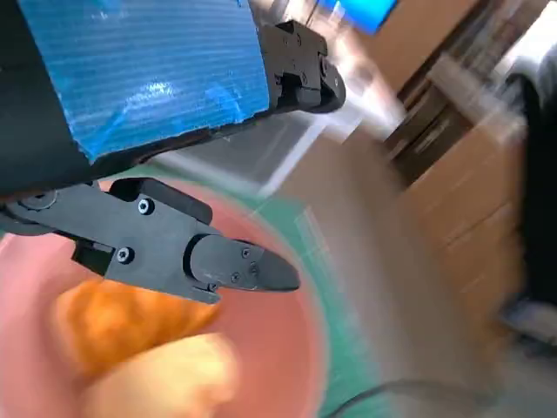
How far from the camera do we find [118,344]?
0.199 m

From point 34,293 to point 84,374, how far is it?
0.171 ft

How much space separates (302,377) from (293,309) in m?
0.051

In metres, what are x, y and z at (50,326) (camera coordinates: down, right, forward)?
(0.062, -0.122, 0.181)

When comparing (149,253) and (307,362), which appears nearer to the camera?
(149,253)

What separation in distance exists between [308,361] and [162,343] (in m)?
0.096

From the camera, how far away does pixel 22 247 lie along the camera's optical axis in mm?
173

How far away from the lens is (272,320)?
10.41 inches

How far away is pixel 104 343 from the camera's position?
0.194 m

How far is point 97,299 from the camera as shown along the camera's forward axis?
0.665ft

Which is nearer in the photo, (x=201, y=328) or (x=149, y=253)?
(x=149, y=253)

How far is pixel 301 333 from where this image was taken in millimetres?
246

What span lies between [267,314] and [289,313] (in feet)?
0.062

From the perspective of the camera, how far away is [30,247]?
0.583 feet

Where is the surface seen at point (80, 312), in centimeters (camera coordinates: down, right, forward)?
(5.8, -11.2, 19.3)

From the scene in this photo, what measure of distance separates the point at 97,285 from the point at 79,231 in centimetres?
15.5

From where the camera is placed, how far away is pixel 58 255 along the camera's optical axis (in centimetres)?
19.9

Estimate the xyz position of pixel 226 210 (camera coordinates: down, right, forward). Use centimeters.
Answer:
(-0.1, -4.3, 28.9)

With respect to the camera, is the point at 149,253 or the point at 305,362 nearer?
the point at 149,253

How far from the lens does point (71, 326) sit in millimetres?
187
